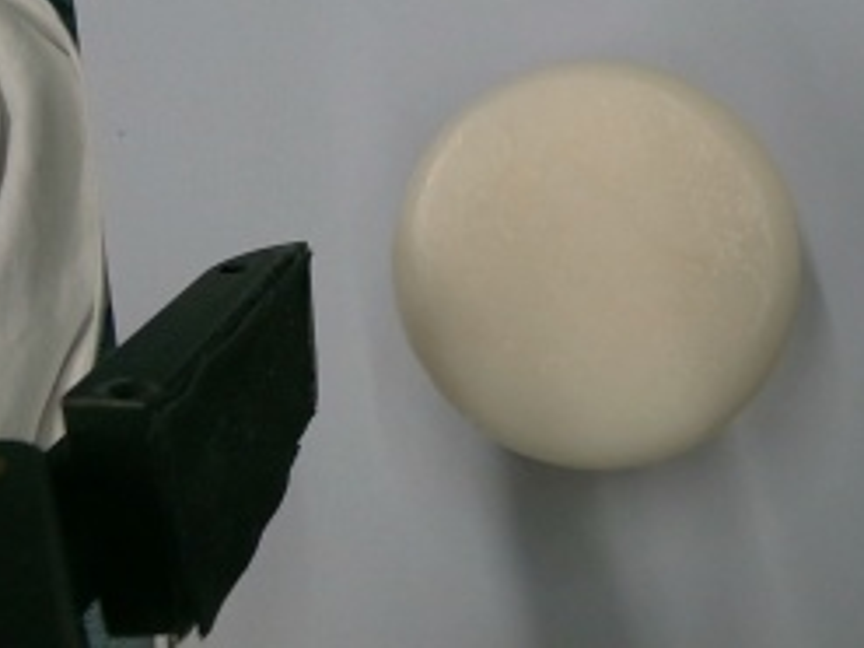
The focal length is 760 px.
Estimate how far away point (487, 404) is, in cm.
11.5
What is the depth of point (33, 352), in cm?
23.8
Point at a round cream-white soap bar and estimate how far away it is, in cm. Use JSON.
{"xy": [596, 253], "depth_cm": 11.6}
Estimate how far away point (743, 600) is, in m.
0.139
